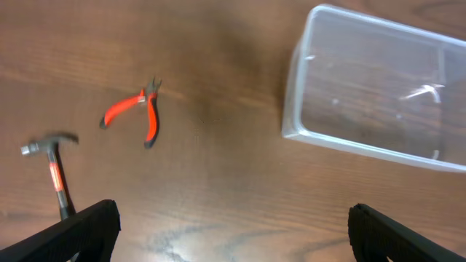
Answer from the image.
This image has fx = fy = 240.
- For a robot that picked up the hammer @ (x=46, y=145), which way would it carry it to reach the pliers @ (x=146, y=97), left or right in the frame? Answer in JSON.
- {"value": "right"}
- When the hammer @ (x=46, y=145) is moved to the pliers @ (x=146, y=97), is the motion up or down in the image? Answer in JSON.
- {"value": "up"}
